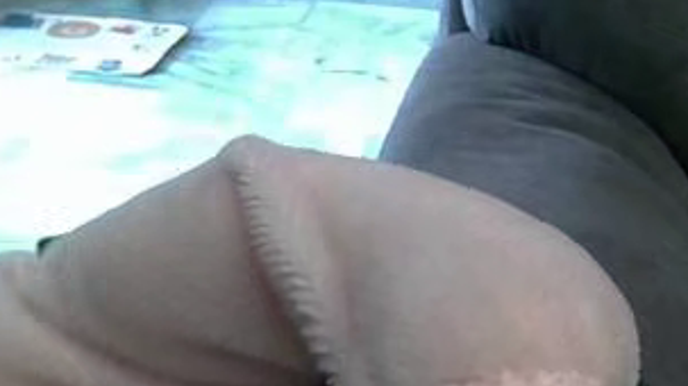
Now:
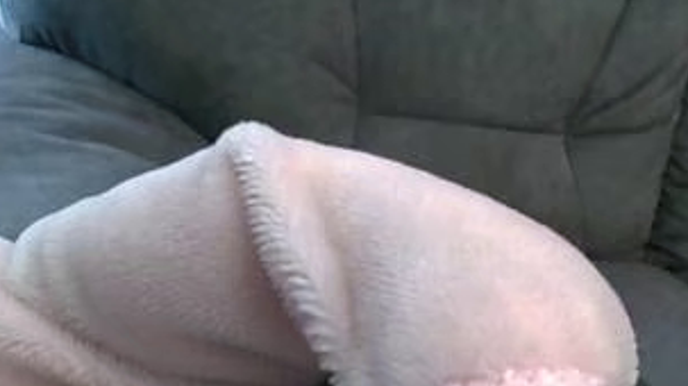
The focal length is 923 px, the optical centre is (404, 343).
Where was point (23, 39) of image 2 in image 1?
[492, 40]
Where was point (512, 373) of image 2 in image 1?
moved
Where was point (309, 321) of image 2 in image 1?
moved
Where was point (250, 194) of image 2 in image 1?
on the gripper
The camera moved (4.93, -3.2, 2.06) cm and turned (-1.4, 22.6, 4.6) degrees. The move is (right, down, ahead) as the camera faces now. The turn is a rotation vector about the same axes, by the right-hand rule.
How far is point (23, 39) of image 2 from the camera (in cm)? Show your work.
Same point in image 1: (492, 40)
Lens distortion: small
With the camera's turn undone = (492, 40) rotated by (1.4, -22.6, -4.6) degrees = (91, 8)
Parallax in x = 91 - 23 = 68 px
Pixels from centre = 91 - 404 = -313 px
Depth = (focal length × move right - pixels from centre × move ahead) / parallax = (923 × 4.93 - (-313) × 2.06) / 68 = (4550.39 - (-644.78)) / 68 = 5195.17 / 68 = 76.4 cm
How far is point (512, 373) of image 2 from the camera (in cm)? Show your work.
Same point in image 1: it moved, so can't triangulate
Estimated depth ≈ 6.4 cm
